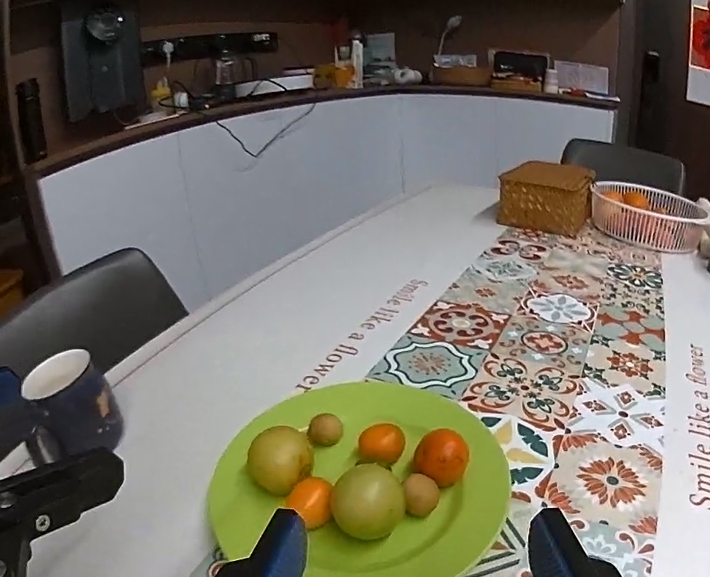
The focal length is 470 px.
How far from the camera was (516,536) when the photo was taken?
27.5cm

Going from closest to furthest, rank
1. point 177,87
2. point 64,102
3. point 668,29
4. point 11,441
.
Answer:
point 11,441, point 64,102, point 177,87, point 668,29

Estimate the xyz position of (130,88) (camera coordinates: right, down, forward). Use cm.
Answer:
(-71.2, -66.1, 128.9)

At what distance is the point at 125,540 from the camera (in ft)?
0.979

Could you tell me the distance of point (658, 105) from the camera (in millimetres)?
1784

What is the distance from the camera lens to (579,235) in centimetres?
81.7

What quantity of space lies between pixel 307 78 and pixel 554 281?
114.1 centimetres

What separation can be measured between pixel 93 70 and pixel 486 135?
149.4cm

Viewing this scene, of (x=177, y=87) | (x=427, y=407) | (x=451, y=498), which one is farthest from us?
(x=177, y=87)

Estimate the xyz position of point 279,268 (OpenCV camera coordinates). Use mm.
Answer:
(-119, -33, 749)

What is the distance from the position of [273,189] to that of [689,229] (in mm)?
1131

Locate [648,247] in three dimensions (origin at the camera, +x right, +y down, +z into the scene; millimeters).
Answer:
(533, -101, 756)

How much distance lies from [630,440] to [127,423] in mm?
484

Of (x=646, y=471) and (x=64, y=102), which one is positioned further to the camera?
(x=64, y=102)

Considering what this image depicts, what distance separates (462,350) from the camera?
492 mm

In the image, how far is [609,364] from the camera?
0.447m

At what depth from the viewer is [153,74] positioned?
140.6cm

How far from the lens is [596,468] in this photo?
0.320 meters

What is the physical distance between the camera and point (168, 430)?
0.415 m

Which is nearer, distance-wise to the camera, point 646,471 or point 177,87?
point 646,471

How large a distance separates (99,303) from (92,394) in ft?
0.813

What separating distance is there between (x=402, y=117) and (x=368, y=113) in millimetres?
275

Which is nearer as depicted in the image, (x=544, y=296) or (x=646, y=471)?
(x=646, y=471)
